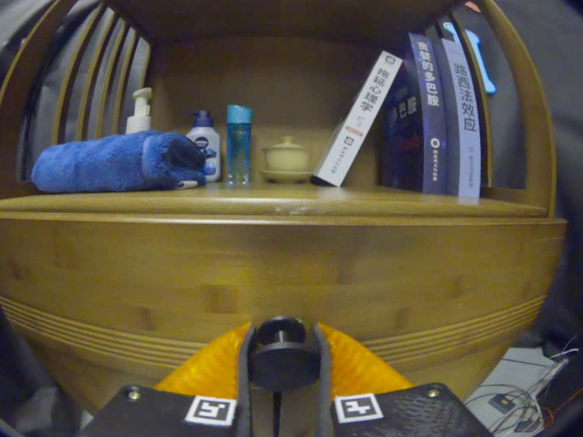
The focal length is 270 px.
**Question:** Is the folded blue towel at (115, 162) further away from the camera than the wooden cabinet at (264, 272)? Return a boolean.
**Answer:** True

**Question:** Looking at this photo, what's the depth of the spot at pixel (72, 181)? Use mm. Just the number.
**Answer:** 184

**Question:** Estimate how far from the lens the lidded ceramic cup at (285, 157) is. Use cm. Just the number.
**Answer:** 39.7

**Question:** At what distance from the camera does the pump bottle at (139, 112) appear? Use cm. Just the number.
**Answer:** 35.8

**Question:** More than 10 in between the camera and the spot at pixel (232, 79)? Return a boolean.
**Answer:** True

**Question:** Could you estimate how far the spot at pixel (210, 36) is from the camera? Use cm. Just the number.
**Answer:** 42.8

